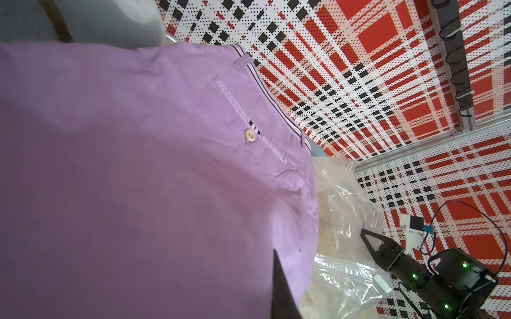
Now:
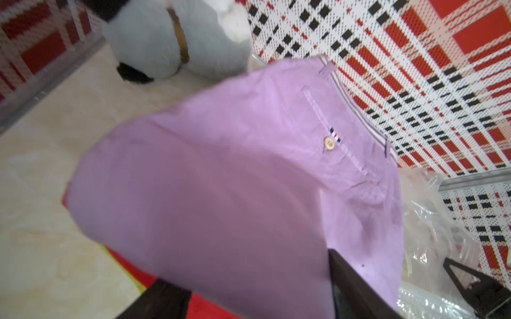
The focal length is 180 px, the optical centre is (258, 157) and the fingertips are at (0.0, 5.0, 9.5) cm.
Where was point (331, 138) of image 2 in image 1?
[251, 130]
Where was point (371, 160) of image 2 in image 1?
[289, 150]
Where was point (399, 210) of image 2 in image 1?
[314, 194]
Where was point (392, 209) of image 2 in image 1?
[308, 193]
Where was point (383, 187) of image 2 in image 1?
[301, 174]
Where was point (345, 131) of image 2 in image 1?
[264, 123]
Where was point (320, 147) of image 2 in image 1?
[241, 139]
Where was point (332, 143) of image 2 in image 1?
[253, 136]
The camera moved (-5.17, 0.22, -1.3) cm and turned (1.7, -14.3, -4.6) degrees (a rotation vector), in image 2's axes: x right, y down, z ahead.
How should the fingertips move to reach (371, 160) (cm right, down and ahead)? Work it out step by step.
Same point in image 1: (289, 150)
Lens distortion: small
Corrected for the turn = (289, 150) rotated by (-1.7, 14.3, 4.6) degrees = (339, 160)
Shift in x = 339 - 371 = -32 px
Pixels from centre = 339 - 258 = 81 px
Depth = (focal length * move right - pixels from centre * move ahead) / shift = (180 * (-5.17) - 81 * (-1.3)) / (-32) = (-930.6 - (-105.3)) / (-32) = -825.3 / (-32) = 25.8 cm
Right of the camera = (x - centre x) * depth / focal length = (371 - 258) * 25.8 / 180 = 16.2 cm
Down from the camera = (y - centre y) * depth / focal length = (160 - 157) * 25.8 / 180 = 0.4 cm
From the fingertips = (right, down, depth) - fingertips = (16.2, 0.4, 25.8) - (0.0, 5.0, 9.5) = (16.2, -4.6, 16.3) cm
Between the fingers? no
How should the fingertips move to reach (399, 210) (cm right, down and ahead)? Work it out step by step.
Same point in image 1: (314, 194)
Lens distortion: small
Corrected for the turn = (314, 194) rotated by (-1.7, 14.3, 4.6) degrees = (365, 211)
Shift in x = 365 - 399 = -34 px
Pixels from centre = 365 - 258 = 107 px
Depth = (focal length * move right - pixels from centre * move ahead) / shift = (180 * (-5.17) - 107 * (-1.3)) / (-34) = (-930.6 - (-139.1)) / (-34) = -791.5 / (-34) = 23.3 cm
Right of the camera ~ 18.4 cm
Down from the camera ~ 6.4 cm
From the fingertips = (right, down, depth) - fingertips = (18.4, 6.4, 23.3) - (0.0, 5.0, 9.5) = (18.4, 1.4, 13.8) cm
Between the fingers? no
